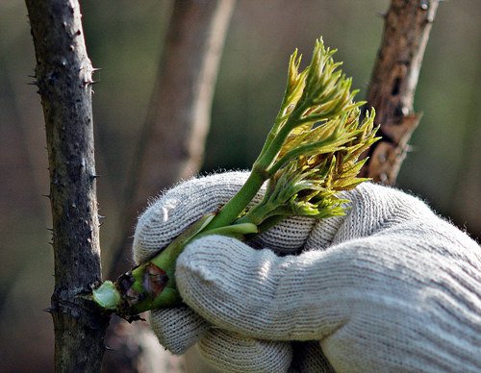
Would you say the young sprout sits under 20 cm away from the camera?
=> Nope.
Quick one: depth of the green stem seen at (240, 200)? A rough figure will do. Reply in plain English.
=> It's 42 cm away.
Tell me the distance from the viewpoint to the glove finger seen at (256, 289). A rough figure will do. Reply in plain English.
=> Its depth is about 41 cm.
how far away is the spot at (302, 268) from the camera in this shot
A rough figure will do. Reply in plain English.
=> The camera is 41 cm from the spot at (302, 268).
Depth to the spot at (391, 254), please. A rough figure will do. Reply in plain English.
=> Approximately 41 cm.
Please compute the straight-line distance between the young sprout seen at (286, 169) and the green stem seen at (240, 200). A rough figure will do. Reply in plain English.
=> Around 2 cm.
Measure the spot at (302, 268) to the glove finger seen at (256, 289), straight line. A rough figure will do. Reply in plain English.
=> ~2 cm
